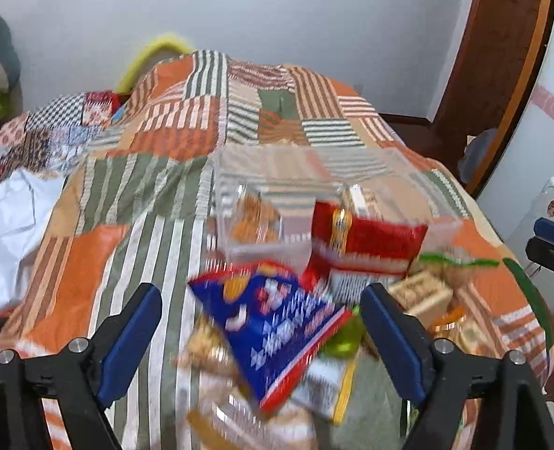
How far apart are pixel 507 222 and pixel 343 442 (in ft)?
4.75

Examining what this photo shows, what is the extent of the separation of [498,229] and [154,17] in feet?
6.81

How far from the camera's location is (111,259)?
0.884ft

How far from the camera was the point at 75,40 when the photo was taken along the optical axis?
3.219 ft

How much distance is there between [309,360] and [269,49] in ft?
5.50

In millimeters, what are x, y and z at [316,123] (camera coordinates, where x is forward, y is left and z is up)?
(674, -100, 249)

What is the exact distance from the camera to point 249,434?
0.555ft

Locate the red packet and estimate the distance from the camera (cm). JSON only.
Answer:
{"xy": [369, 244], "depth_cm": 21.8}

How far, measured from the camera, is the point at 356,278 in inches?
8.75

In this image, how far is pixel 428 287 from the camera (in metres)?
0.22

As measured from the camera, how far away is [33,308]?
9.65 inches

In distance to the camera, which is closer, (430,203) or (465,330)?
(465,330)

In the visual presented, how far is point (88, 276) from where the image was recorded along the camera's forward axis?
0.27 m

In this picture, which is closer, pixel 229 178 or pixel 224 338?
pixel 224 338

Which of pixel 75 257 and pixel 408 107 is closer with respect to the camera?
pixel 75 257

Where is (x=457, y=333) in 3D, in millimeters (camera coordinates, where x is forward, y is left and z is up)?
(216, -169, -103)

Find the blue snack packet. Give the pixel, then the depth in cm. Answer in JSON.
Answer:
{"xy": [276, 328], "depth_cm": 17.5}

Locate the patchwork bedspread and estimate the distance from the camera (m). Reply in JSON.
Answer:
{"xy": [150, 244], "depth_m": 0.299}

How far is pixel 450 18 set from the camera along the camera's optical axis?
4.862 feet

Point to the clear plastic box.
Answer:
[439,225]

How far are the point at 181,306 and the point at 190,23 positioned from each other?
150.3cm
